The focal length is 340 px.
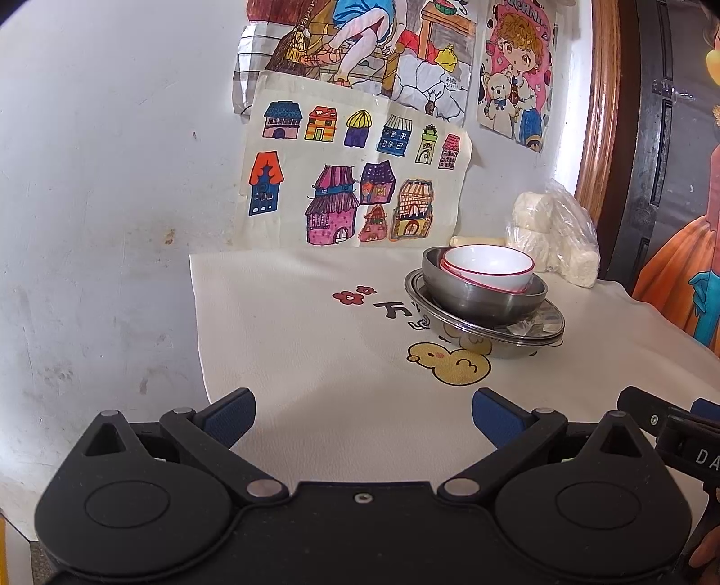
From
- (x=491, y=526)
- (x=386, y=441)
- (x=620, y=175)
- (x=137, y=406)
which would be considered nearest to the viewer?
(x=491, y=526)

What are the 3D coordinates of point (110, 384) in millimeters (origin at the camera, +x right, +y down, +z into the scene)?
(-360, 106, 371)

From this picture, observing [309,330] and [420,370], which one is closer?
[420,370]

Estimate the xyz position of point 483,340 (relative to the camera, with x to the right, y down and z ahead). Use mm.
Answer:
(100, 25, 268)

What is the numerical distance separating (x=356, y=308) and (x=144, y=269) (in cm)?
26.4

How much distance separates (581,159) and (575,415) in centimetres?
69.7

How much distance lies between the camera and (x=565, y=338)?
0.333 m

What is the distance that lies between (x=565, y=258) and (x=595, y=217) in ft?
0.746

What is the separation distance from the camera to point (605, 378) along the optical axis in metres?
0.265

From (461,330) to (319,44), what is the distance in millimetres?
379

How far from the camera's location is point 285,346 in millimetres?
248

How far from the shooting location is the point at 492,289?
0.264 m

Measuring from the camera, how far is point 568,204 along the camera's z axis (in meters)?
0.504

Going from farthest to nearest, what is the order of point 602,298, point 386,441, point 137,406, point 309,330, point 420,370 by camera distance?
point 602,298 → point 137,406 → point 309,330 → point 420,370 → point 386,441

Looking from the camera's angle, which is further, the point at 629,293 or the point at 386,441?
the point at 629,293

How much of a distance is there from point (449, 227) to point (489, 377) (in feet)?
1.252

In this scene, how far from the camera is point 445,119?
1.533 feet

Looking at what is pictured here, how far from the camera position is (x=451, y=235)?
0.581 metres

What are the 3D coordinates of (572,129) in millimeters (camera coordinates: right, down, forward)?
(509, -441, 616)

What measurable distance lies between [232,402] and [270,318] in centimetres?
17.1

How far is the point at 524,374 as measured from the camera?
0.258 metres

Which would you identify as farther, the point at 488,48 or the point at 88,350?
the point at 488,48

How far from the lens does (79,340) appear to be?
32.3 cm
